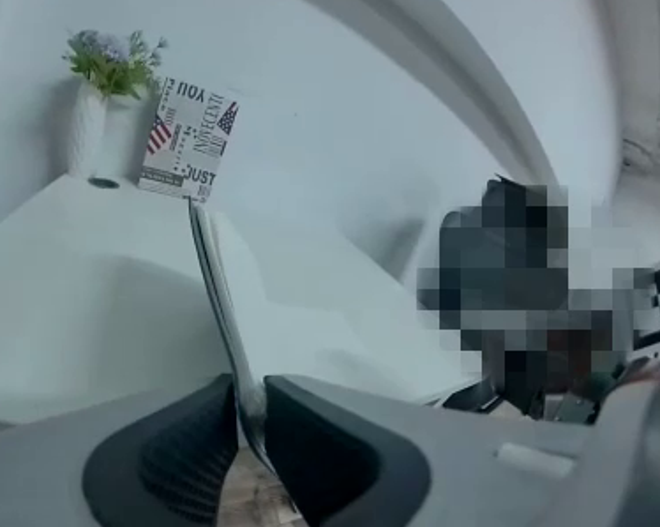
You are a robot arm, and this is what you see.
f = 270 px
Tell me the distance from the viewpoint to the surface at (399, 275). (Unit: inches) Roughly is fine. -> 49
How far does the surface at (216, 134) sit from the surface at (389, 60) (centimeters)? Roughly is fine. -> 58
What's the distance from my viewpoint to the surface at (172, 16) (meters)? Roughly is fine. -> 0.37
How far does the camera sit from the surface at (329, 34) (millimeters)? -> 574
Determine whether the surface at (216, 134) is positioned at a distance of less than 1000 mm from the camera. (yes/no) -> yes
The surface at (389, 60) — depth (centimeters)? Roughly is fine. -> 70
